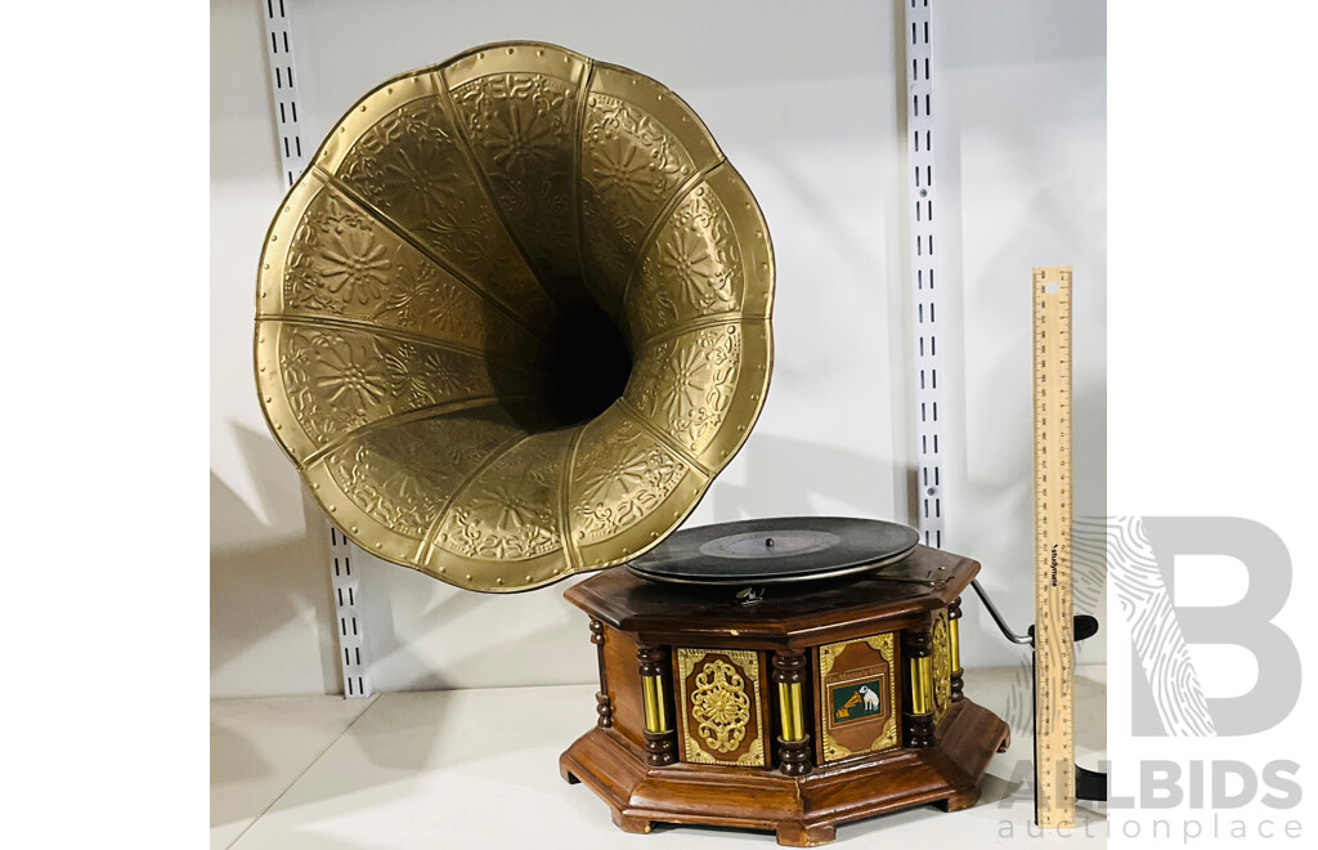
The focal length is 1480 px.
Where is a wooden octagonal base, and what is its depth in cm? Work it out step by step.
Position in the image: (788, 793)
Edge pixels: (570, 782), (1005, 746)
Apparent span = sqrt((1005 - 570)^2 + (782 - 746)^2) = 436 px
Physical span: about 38.9 cm
Depth = focal length * physical span / apparent span = 1480 * 38.9 / 436 = 132.0 cm
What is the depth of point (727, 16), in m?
1.629
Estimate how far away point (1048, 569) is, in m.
1.241
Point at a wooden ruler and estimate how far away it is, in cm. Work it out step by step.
Position in the image: (1053, 551)
Edge pixels: (1053, 267), (1057, 824)
Apparent span = sqrt((1057 - 1053)^2 + (824 - 267)^2) = 557 px
Physical span: about 46.7 cm
Depth = focal length * physical span / apparent span = 1480 * 46.7 / 557 = 124.1 cm
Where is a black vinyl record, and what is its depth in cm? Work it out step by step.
Position in the image: (775, 551)
Edge pixels: (630, 564), (918, 538)
Apparent span = sqrt((918 - 630)^2 + (564 - 538)^2) = 289 px
Physical span: about 27.5 cm
Depth = focal length * physical span / apparent span = 1480 * 27.5 / 289 = 140.8 cm
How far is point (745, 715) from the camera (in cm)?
131.1
